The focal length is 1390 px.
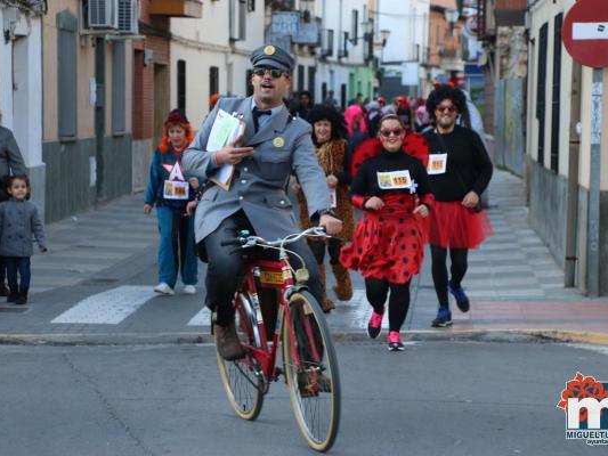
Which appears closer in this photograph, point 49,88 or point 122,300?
point 122,300

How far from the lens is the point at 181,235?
1267 cm

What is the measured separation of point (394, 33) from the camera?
78.8 m

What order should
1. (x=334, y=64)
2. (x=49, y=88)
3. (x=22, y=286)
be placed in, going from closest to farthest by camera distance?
(x=22, y=286)
(x=49, y=88)
(x=334, y=64)

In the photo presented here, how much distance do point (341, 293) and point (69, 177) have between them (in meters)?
9.89

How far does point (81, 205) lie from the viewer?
21.6m

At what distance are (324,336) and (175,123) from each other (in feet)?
21.5

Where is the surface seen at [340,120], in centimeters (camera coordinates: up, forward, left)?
(89, 1148, -30)

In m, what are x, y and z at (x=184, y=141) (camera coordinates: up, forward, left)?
(0.78, 12.61, 1.08)

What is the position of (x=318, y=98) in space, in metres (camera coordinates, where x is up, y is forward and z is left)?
(5.07, 54.50, -0.58)

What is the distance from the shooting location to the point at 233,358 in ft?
23.8

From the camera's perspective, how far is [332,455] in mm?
6461

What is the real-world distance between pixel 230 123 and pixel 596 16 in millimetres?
5677

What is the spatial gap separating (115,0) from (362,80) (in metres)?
44.1

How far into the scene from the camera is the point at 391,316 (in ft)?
31.8

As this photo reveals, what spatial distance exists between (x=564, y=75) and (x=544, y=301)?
394 centimetres

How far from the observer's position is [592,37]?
38.8ft

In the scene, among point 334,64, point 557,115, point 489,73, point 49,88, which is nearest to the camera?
point 557,115

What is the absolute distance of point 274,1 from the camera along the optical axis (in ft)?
145

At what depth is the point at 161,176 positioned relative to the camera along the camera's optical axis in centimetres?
1248

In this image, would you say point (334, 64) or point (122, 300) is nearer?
point (122, 300)

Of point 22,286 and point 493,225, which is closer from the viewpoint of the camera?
point 22,286

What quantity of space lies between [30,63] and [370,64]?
49290 millimetres
